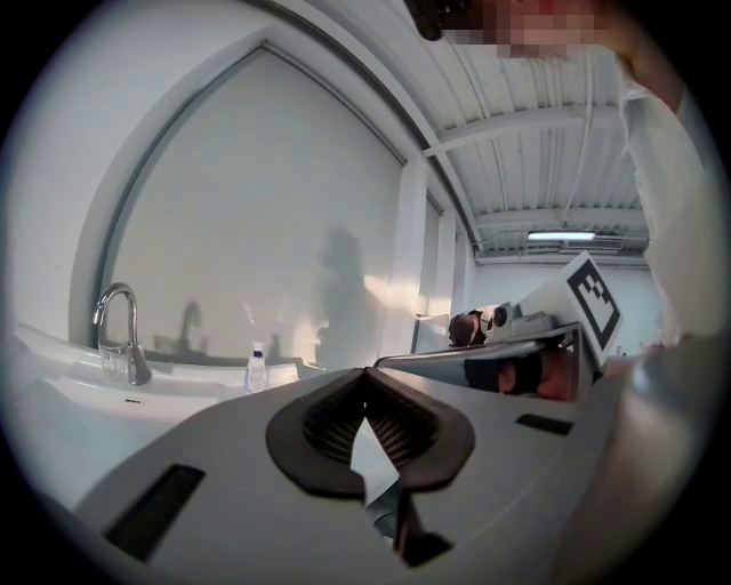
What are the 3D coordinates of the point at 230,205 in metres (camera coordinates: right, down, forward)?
(-0.529, -0.328, 0.541)

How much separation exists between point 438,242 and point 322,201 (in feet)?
6.076

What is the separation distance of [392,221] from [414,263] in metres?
0.402

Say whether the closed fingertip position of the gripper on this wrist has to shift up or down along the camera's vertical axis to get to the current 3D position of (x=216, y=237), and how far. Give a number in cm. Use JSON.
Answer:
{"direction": "up", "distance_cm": 24.5}

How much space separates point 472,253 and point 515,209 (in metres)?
1.399

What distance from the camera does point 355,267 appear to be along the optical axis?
107.8cm

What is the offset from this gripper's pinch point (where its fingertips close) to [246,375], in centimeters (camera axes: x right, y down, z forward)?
(-34.9, 20.0, 30.1)

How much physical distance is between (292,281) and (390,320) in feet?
2.684

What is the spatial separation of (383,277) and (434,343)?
4.491 feet

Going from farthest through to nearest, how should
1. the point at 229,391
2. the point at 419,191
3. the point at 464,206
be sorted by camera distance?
the point at 464,206 → the point at 419,191 → the point at 229,391

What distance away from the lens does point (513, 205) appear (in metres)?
2.129

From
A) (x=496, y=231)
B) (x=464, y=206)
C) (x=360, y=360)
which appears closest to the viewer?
(x=360, y=360)

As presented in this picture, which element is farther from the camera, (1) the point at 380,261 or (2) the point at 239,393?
(1) the point at 380,261

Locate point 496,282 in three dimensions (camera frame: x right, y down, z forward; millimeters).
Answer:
(3148, -126, 3534)

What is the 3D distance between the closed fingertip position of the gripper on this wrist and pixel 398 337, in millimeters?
1221

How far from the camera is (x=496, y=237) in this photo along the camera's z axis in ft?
10.259

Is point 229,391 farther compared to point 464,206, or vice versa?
point 464,206

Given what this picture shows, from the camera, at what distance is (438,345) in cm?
206.6

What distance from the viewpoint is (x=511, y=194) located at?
195.3cm

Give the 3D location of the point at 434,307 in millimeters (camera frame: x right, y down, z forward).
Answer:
(908, 257, 2129)

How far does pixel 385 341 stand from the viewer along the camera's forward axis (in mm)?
1302

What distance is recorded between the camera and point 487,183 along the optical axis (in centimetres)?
193.6

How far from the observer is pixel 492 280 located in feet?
11.765

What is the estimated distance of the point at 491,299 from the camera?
3523 millimetres

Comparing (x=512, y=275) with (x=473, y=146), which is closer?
(x=473, y=146)

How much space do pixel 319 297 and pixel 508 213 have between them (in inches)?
131.55

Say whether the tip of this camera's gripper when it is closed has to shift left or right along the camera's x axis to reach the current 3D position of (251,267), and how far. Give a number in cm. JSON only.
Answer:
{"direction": "left", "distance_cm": 46.2}
